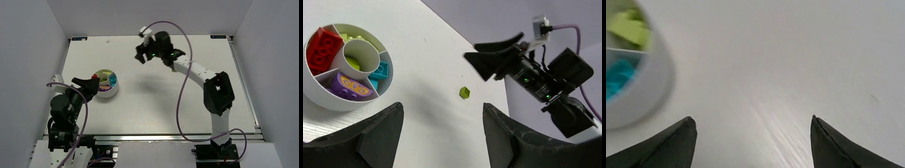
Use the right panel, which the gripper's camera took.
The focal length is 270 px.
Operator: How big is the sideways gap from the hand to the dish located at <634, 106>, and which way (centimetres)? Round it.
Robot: Should be 15 cm to the left.
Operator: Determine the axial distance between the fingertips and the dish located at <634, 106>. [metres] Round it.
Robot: Estimated 0.10 m.
